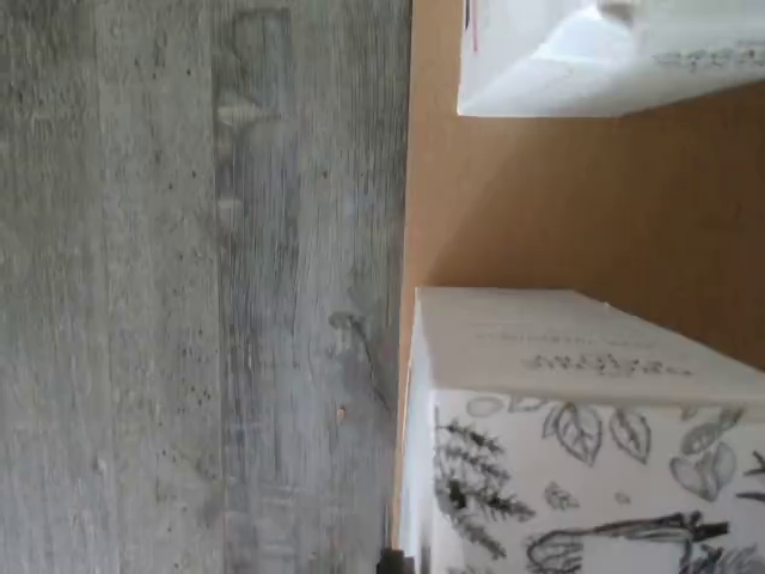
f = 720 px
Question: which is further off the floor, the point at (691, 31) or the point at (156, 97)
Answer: The point at (691, 31)

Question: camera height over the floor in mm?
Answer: 369 mm

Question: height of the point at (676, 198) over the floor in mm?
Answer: 76 mm

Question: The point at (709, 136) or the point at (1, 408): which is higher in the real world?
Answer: The point at (709, 136)

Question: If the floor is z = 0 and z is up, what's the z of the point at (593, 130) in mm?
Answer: 74 mm

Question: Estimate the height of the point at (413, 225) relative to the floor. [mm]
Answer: 70 mm

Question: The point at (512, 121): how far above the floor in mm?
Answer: 72 mm

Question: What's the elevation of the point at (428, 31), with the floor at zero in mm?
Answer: 69 mm

